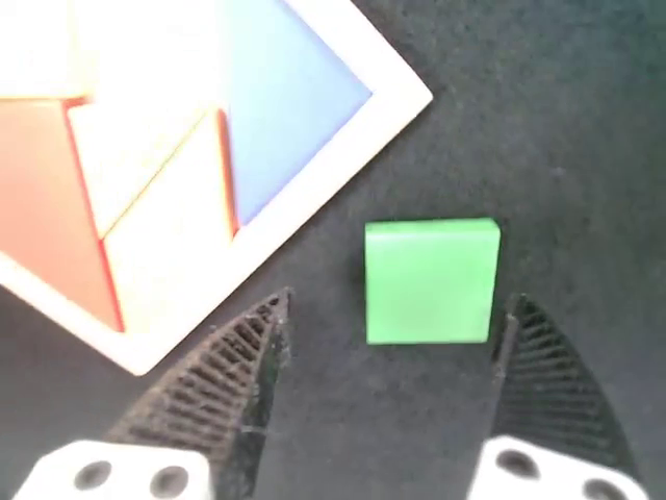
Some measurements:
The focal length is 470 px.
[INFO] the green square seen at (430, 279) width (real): 34 millimeters
